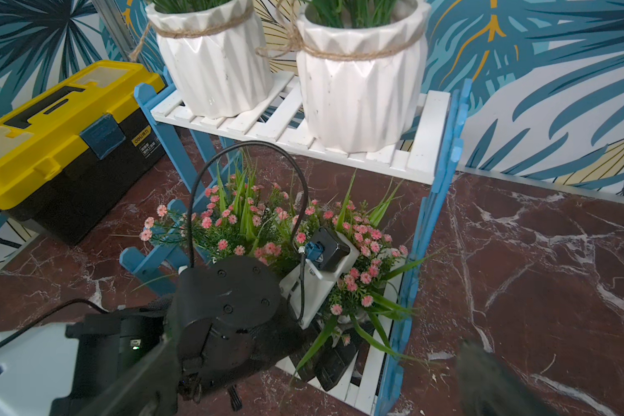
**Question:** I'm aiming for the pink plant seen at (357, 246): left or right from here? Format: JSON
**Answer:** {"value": "right"}

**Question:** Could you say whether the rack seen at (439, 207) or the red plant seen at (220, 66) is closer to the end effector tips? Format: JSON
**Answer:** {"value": "rack"}

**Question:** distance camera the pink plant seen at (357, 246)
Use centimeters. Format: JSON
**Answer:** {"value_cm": 28}

